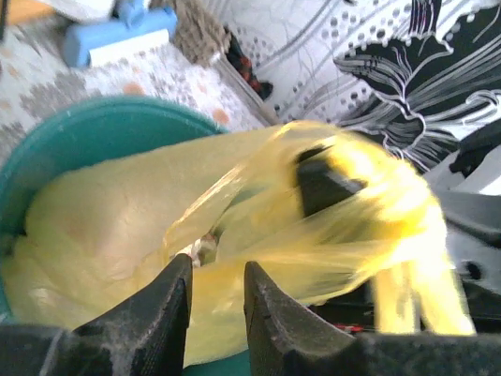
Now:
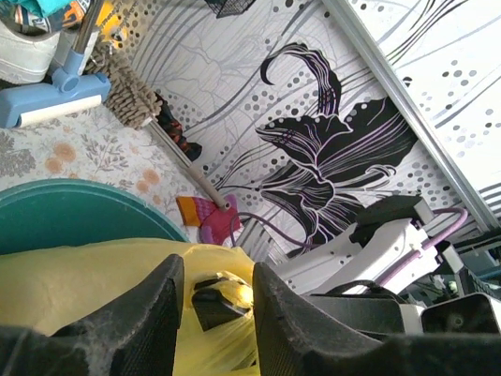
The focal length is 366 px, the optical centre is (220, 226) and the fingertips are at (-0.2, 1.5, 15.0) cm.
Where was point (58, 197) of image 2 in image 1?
[126, 116]
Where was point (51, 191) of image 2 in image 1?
[119, 109]
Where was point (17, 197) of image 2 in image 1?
[86, 114]
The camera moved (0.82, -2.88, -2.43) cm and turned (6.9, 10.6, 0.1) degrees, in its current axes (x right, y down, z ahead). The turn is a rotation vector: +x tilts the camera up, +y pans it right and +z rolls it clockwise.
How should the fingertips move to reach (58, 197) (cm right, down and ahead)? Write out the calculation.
Match in image 1: (126, 116)
Lens distortion: small
Corrected for the turn = (126, 116) rotated by (-6.9, -10.6, -0.1) degrees = (53, 157)
Shift in y = 157 - 197 = -40 px
Pixels from centre = 157 - 226 = -69 px
Depth = (focal length * move down - pixels from centre * move ahead) / shift = (366 * (-2.88) - (-69) * (-2.43)) / (-40) = (-1054.08 - 167.67) / (-40) = -1221.75 / (-40) = 30.5 cm
Right of the camera: about -13.7 cm
Down from the camera: about -2.4 cm
From the fingertips = (right, down, depth) - fingertips = (-13.7, -2.4, 30.5) - (-0.2, 1.5, 15.0) = (-13.5, -3.9, 15.5) cm
Would closing now pinch that exact spot? no
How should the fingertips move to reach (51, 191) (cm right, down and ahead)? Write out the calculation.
Match in image 1: (119, 109)
Lens distortion: small
Corrected for the turn = (119, 109) rotated by (-6.9, -10.6, -0.1) degrees = (46, 150)
Shift in y = 150 - 191 = -41 px
Pixels from centre = 150 - 226 = -76 px
Depth = (focal length * move down - pixels from centre * move ahead) / shift = (366 * (-2.88) - (-76) * (-2.43)) / (-41) = (-1054.08 - 184.68) / (-41) = -1238.76 / (-41) = 30.2 cm
Right of the camera: about -14.1 cm
Down from the camera: about -2.9 cm
From the fingertips = (right, down, depth) - fingertips = (-14.1, -2.9, 30.2) - (-0.2, 1.5, 15.0) = (-13.9, -4.4, 15.2) cm
Would closing now pinch that exact spot? no
